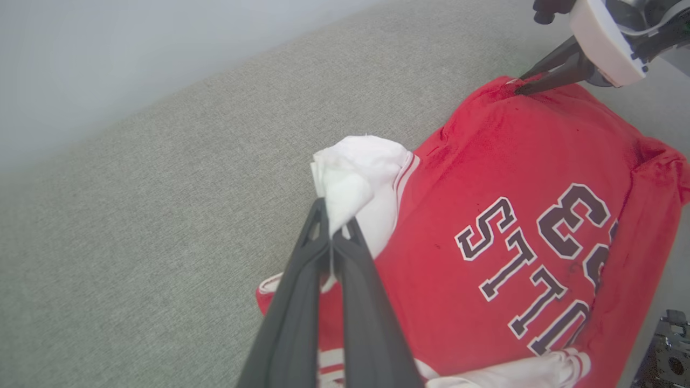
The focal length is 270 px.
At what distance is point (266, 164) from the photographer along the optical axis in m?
0.247

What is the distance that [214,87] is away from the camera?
31.4 cm

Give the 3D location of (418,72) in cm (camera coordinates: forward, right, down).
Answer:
(31.8, 8.9, -13.7)

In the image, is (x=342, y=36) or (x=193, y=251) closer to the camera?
(x=193, y=251)

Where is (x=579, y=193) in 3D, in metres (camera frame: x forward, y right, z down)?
(0.250, 0.228, 0.008)

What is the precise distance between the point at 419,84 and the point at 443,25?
14.6 cm

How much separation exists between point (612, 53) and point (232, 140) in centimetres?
35.0

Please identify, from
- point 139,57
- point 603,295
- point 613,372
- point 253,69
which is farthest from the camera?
point 139,57

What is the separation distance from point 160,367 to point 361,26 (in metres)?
0.434

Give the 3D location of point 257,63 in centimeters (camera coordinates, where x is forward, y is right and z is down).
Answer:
(33.7, -11.3, -15.8)

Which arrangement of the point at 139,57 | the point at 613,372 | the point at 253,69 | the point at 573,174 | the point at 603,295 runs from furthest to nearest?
the point at 139,57 > the point at 253,69 > the point at 573,174 > the point at 603,295 > the point at 613,372

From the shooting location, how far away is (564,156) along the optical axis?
267 mm

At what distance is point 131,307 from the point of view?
0.185 m

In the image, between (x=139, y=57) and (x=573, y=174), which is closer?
(x=573, y=174)

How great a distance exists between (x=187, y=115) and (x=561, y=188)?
1.294 feet

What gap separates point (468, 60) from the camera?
1.095 ft

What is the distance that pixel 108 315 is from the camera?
18.2 cm

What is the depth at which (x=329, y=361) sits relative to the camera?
0.164m

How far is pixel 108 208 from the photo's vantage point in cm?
22.5

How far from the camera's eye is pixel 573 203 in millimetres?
245

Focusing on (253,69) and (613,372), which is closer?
(613,372)

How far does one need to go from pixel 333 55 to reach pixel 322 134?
0.455 ft

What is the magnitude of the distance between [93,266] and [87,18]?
335mm
